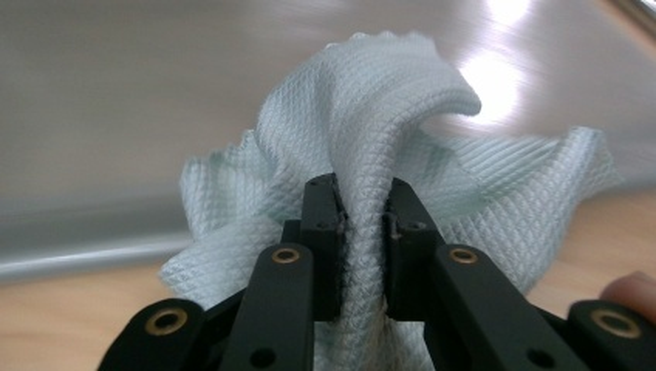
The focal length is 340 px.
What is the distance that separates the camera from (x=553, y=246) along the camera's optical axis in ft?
0.307

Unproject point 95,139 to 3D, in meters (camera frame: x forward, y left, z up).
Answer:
(0.141, 0.098, 0.019)

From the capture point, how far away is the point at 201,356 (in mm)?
54

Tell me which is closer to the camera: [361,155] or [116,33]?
[361,155]

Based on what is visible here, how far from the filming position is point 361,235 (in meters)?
0.083

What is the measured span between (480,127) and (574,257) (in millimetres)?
64

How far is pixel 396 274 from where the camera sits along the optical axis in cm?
7.5

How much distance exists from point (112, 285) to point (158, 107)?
8.1cm

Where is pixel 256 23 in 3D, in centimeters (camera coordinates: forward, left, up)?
(19.1, 4.0, 9.2)

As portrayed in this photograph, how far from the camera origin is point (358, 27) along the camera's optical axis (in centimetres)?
19.2

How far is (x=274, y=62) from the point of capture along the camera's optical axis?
6.80 inches

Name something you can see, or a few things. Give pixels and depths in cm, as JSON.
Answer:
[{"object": "cloth", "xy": [364, 155], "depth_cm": 8.8}]

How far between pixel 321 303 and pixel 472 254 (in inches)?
1.38

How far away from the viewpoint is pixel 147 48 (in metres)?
0.175

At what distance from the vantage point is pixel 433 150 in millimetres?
120

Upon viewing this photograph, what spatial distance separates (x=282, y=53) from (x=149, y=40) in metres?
0.072

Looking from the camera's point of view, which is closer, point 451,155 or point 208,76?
point 451,155

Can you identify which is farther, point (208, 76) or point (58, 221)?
point (208, 76)
